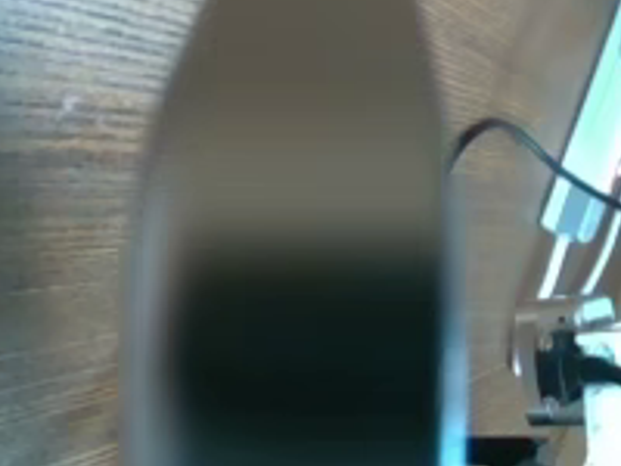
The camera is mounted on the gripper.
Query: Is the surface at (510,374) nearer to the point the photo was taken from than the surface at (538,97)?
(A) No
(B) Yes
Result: A
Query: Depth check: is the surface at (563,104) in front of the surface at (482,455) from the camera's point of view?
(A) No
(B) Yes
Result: A
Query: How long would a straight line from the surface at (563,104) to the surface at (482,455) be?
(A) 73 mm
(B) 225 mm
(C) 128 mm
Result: B
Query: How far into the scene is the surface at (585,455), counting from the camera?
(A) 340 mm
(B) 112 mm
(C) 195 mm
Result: A
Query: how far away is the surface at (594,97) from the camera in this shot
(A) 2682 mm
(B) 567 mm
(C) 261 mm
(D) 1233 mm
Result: B
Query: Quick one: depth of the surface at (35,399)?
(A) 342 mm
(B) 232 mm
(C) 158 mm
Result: B
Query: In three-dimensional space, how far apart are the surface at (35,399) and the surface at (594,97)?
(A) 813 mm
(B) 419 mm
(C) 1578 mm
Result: B
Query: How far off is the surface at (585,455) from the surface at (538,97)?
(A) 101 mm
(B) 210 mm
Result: B
